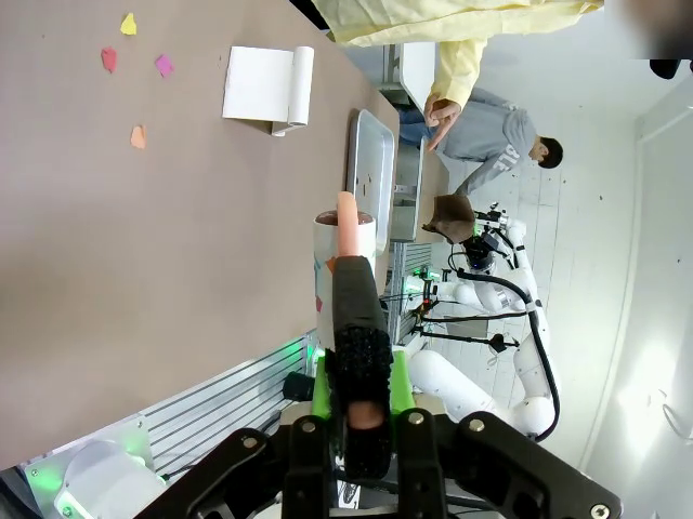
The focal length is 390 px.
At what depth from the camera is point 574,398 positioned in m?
3.52

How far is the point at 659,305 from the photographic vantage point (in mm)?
2517

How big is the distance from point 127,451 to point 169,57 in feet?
1.85

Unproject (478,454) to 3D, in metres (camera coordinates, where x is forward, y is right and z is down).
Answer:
(0.100, 0.035, 0.050)

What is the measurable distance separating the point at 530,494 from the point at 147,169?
1.384 ft

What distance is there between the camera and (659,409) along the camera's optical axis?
87.50 inches

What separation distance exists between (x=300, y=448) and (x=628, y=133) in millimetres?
4140

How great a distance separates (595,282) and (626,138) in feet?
4.79

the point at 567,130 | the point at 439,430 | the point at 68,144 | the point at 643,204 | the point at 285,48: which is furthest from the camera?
the point at 567,130

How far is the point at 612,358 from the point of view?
329.4cm

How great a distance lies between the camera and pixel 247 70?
45.2cm

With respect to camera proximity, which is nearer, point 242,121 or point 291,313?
point 242,121

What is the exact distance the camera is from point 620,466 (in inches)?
103.07

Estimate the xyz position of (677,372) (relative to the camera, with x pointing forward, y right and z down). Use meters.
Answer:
(2.074, 2.323, 0.671)

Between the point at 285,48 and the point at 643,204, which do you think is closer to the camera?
the point at 285,48

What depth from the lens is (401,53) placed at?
1239mm

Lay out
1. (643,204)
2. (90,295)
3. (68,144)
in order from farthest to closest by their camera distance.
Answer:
1. (643,204)
2. (90,295)
3. (68,144)

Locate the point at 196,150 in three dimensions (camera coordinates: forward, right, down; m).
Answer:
(0.427, -0.190, -0.155)

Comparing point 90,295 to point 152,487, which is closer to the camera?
point 90,295

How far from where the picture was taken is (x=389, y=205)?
115.9 cm

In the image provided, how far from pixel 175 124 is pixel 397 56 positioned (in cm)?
112.1

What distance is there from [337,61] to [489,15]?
1.087 feet

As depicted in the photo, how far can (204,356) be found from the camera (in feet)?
1.62
